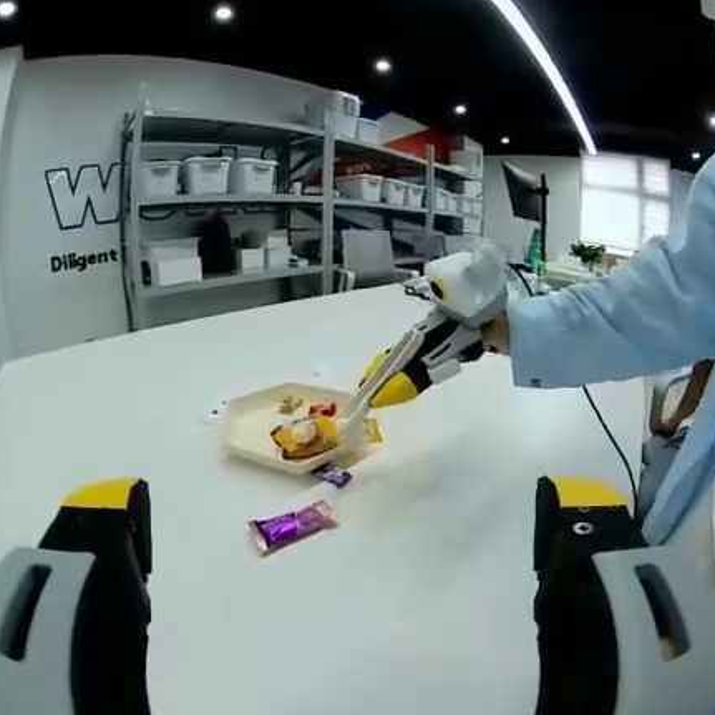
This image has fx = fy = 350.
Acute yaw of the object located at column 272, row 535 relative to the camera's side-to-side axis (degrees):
29°
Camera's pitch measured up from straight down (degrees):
68°
